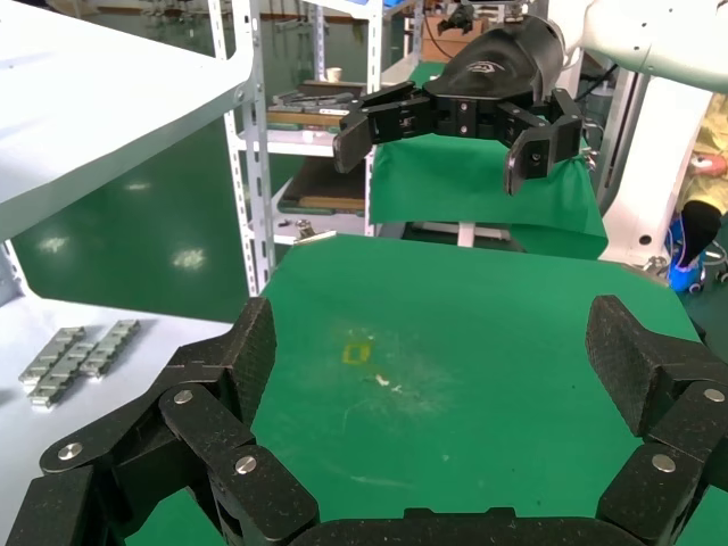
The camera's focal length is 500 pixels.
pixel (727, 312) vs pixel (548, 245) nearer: pixel (548, 245)
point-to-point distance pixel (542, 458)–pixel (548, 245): 0.9m
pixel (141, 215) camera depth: 2.5m
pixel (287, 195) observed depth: 1.7m
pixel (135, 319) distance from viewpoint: 0.8m
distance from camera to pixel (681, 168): 1.5m
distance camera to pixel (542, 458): 0.5m
